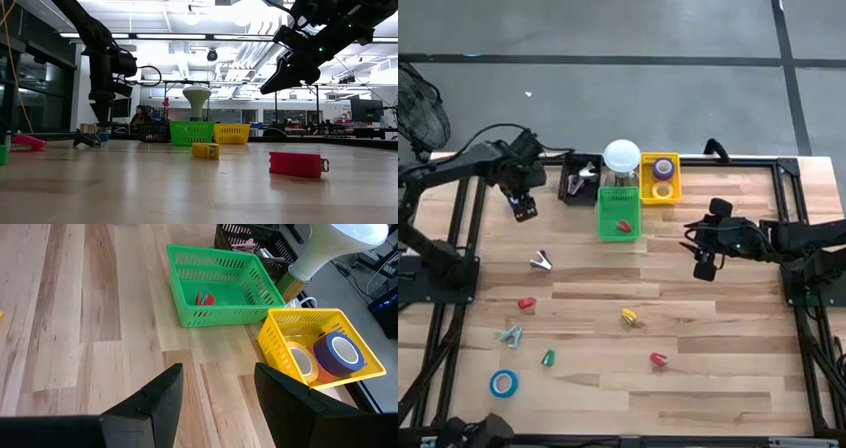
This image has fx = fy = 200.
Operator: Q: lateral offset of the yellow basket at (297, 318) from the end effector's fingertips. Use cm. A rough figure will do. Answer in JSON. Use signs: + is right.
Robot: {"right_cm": 13}
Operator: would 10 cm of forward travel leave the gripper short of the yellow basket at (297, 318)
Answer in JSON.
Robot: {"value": true}
